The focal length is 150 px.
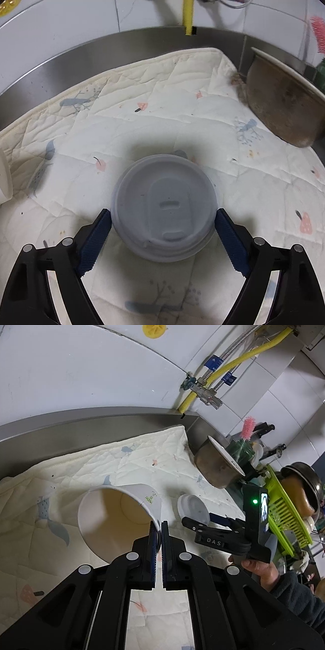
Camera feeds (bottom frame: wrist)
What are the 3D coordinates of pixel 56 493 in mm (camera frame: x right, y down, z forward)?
(-146, 8, 177)

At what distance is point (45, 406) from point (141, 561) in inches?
6.82

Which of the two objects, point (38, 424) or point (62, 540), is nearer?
point (38, 424)

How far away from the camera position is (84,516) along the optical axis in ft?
0.42

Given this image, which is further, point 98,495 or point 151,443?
point 151,443

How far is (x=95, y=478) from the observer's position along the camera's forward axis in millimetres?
238

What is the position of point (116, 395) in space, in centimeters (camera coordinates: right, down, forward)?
(-6.7, -13.6, 19.1)

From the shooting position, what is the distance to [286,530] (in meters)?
0.47

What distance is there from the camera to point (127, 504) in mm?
168

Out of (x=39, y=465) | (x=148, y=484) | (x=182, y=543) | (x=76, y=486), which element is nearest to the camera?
(x=182, y=543)

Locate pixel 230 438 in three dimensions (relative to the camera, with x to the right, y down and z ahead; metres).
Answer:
(0.281, -0.202, 0.569)

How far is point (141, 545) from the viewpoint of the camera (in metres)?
0.10

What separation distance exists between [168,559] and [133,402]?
25.4 cm

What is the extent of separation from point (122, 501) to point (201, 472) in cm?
35.9

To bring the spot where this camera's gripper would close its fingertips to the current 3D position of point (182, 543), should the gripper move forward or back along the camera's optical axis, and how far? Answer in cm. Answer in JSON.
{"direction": "back", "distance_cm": 3.4}

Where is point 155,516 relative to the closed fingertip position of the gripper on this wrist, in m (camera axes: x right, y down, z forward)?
(-0.002, -0.012, -0.015)

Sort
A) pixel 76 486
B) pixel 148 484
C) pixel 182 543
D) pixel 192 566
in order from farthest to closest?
pixel 148 484 > pixel 76 486 > pixel 182 543 > pixel 192 566

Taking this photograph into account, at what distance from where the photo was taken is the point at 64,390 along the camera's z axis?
117 millimetres

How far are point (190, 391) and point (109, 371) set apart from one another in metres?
0.30

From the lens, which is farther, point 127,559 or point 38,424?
point 38,424

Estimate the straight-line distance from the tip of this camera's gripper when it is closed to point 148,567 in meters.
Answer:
0.06

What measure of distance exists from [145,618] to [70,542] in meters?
0.14

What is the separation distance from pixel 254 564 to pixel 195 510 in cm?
16.6

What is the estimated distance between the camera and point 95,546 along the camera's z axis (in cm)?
13.0

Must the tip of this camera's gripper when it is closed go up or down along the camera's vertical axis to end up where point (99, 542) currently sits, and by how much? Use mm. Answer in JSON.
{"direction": "down", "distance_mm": 20}

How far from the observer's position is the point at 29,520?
135 mm

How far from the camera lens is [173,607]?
176mm
